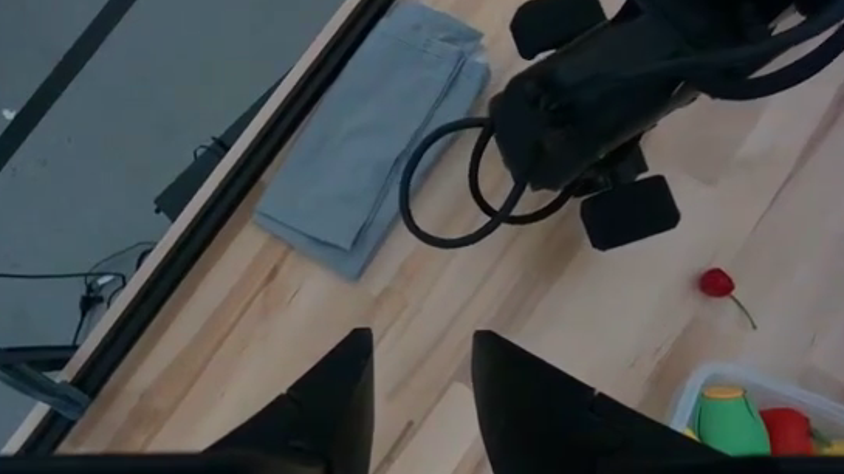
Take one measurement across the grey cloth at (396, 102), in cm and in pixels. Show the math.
Real size ≈ 25.4 cm
Edges: (299, 250), (453, 17)
Apparent size = √((453 − 299)² + (250 − 17)²) = 279 px
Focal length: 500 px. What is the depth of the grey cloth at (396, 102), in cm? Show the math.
Depth = focal length × real size ÷ apparent size = 500 × 25.4 ÷ 279 = 45.5 cm
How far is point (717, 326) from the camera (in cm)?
42.3
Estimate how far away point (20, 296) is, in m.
1.361
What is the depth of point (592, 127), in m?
0.234
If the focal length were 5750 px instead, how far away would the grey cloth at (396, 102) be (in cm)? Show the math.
Depth = focal length × real size ÷ apparent size = 5750 × 25.4 ÷ 279 = 523.5 cm
